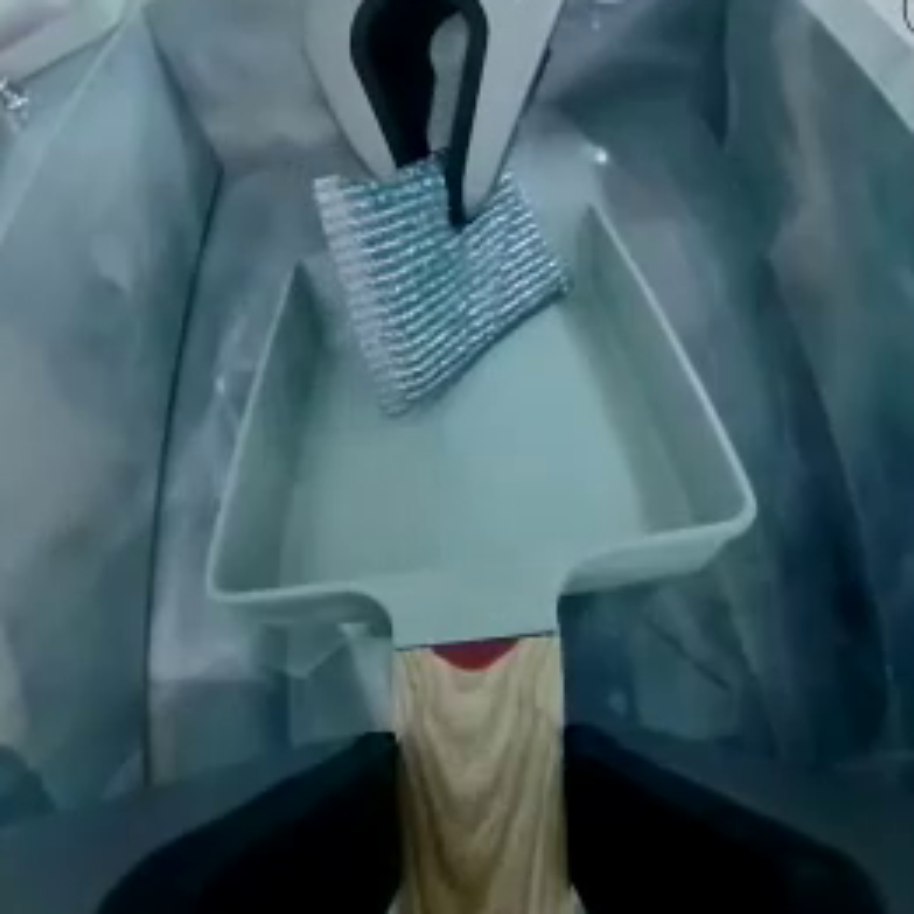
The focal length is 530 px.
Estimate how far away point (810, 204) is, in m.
0.210
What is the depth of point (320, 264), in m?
0.225
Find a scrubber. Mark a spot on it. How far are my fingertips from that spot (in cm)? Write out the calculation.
Where the fingertips would meet: at (502, 722), depth ~ 11.0 cm
Scrubber: at (435, 281), depth ~ 19.8 cm
Forward = object depth - fingertip depth = 19.8 - 11.0 = 8.8 cm
Right of the fingertips ~ -2.0 cm
Down from the fingertips ~ -13.0 cm
Total distance = sqrt(forward**2 + right**2 + down**2) = sqrt(8.8**2 + (-2.0)**2 + (-13.0)**2) = 15.8 cm
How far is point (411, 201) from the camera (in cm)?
18.1
